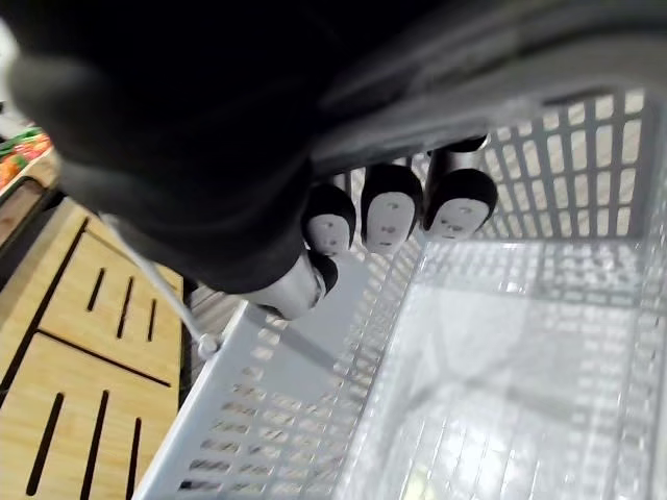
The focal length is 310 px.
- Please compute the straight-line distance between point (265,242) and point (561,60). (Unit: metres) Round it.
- about 0.06 m
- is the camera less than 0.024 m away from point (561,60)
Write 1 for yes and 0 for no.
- 0
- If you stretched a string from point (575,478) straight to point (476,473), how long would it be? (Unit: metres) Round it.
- about 0.07 m
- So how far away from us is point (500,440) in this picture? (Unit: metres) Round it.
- about 0.25 m
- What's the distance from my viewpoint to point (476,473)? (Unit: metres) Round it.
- about 0.24 m
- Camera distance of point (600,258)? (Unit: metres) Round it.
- about 0.27 m
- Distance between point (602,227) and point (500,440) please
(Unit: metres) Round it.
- about 0.20 m
